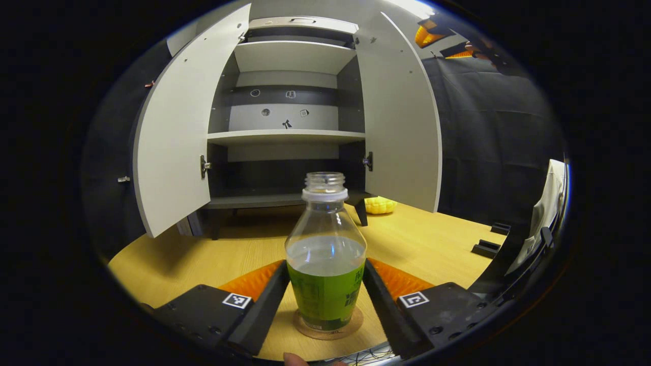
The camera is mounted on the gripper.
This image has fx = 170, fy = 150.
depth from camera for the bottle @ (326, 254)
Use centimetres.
9.8cm
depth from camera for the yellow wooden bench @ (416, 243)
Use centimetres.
36.3cm
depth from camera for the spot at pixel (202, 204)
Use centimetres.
30.2cm
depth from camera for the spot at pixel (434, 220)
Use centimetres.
50.1cm
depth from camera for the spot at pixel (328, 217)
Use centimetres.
10.7cm
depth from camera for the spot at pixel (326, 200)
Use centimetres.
10.4cm
